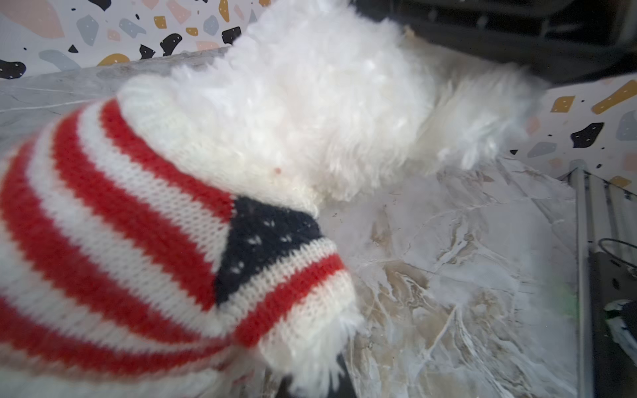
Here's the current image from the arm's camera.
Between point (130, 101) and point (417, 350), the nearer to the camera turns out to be point (130, 101).
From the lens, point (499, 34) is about 3 inches away.
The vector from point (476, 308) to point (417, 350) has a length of 3 inches.
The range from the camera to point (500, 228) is 11 inches.
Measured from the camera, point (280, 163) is 3 inches away.
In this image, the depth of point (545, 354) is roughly 8 inches.
